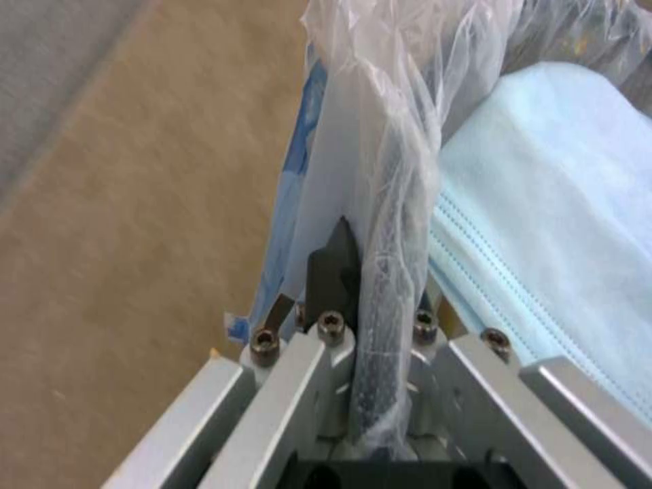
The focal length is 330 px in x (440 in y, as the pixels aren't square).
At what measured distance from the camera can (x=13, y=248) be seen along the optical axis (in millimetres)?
413

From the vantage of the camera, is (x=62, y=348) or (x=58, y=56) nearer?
(x=62, y=348)

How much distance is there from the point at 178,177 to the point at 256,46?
318mm

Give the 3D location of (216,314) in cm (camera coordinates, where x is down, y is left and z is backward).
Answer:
(7.1, 15.8, -47.7)

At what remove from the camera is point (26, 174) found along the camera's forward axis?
451mm

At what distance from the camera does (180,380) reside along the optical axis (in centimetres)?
42.7

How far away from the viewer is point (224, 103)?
0.627 m

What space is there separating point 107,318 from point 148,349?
0.195 feet

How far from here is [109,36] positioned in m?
0.589

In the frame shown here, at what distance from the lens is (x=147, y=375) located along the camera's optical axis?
416 millimetres

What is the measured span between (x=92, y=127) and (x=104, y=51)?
13.5 cm

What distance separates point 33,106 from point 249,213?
338 millimetres

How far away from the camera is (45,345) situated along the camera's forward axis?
388 millimetres

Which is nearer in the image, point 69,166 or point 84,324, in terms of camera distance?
point 84,324

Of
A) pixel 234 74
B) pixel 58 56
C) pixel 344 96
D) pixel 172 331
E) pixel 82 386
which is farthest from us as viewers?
pixel 234 74

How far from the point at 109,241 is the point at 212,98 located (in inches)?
10.85

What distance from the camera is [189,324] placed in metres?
0.458

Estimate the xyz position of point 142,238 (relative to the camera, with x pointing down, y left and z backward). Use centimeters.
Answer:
(-1.1, 26.8, -47.9)

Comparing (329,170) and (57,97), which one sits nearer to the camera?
(329,170)

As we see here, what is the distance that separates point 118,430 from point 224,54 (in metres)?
0.544

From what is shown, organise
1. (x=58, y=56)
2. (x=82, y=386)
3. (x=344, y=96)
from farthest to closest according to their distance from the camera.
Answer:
1. (x=58, y=56)
2. (x=82, y=386)
3. (x=344, y=96)

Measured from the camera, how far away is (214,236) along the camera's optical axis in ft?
1.709

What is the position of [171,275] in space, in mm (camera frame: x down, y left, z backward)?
(29, 223, -475)
